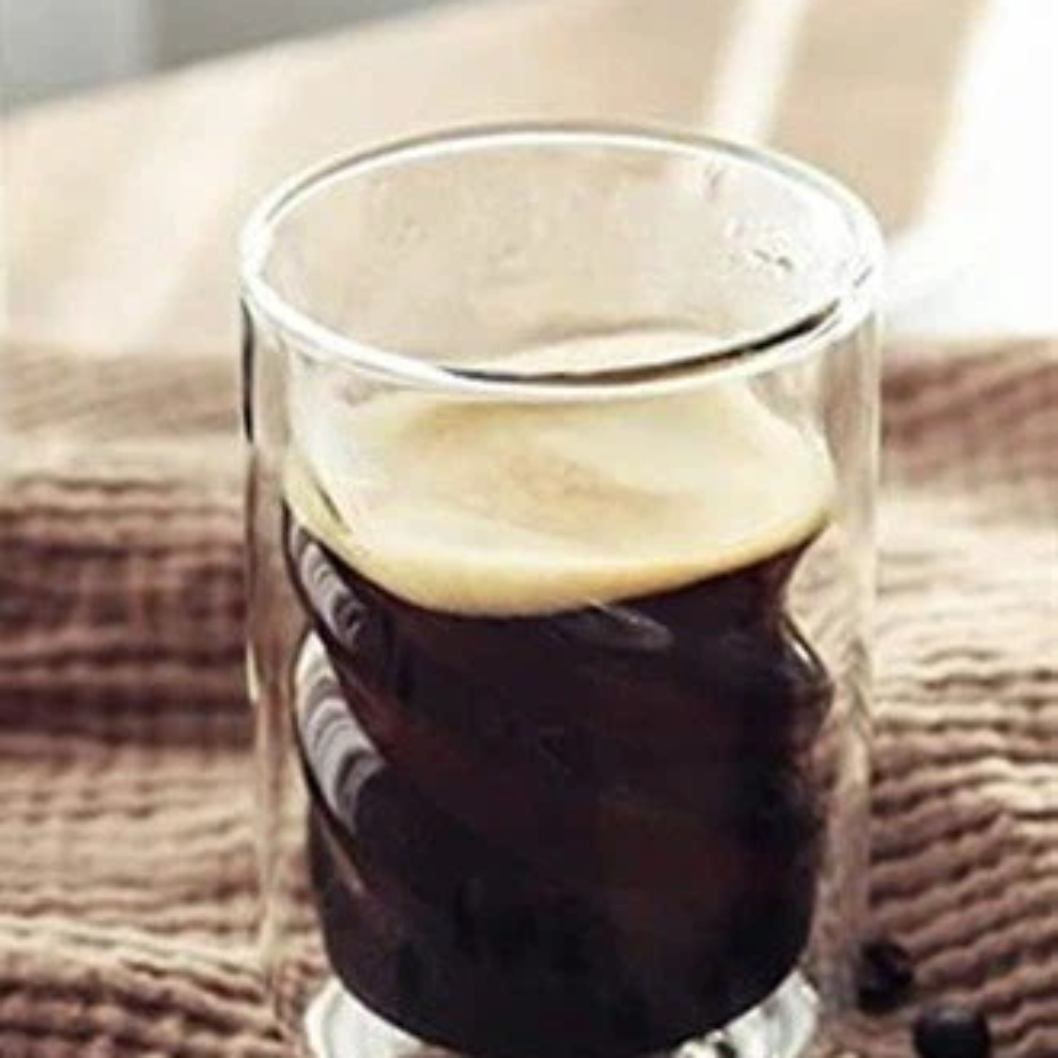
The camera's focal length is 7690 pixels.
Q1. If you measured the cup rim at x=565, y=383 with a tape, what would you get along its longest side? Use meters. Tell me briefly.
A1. Probably 0.068 m.

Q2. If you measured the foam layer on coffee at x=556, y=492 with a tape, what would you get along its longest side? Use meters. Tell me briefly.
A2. Probably 0.057 m.

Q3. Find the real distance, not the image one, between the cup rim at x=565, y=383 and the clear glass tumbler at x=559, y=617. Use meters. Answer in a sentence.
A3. They're about 0.026 m apart.

